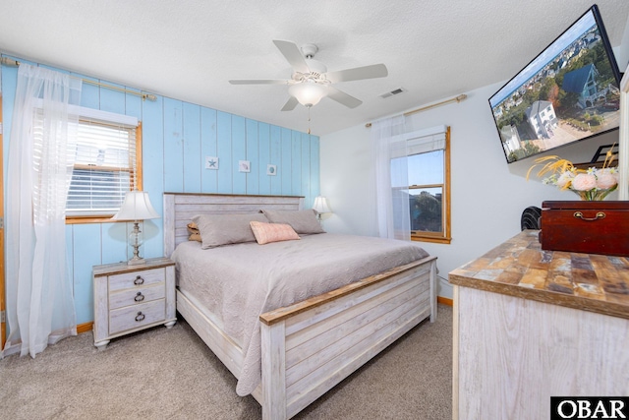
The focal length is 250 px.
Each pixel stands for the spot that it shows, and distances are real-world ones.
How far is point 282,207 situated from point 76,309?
2502mm

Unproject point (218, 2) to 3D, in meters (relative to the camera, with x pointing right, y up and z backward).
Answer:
(-0.60, 1.29, -1.53)

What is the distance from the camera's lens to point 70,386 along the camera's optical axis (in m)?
1.63

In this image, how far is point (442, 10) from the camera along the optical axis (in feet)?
5.23

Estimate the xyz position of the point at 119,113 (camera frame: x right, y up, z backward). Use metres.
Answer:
(-2.00, 0.99, -2.51)

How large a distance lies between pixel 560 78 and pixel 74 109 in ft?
12.5

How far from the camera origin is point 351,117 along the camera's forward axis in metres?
3.54

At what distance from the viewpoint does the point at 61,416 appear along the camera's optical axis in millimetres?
1405

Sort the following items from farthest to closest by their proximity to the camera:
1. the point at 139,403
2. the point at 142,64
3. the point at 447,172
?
the point at 447,172 → the point at 142,64 → the point at 139,403

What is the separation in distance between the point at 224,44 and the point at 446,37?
5.57 ft

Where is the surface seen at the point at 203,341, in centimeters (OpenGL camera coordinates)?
(-94, -112, -209)

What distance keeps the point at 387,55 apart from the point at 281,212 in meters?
2.08

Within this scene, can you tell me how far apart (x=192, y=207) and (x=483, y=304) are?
3007 millimetres

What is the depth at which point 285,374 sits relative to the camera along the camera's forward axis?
1.32 metres

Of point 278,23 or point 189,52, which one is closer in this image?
point 278,23

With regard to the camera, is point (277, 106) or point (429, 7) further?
point (277, 106)

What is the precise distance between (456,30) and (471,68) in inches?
26.4

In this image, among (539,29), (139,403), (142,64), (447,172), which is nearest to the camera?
(139,403)

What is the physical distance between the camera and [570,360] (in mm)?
579

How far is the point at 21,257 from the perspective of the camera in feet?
6.48

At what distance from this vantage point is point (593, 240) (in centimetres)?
95

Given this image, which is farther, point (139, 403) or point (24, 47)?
point (24, 47)

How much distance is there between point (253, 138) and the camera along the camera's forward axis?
3.56 meters
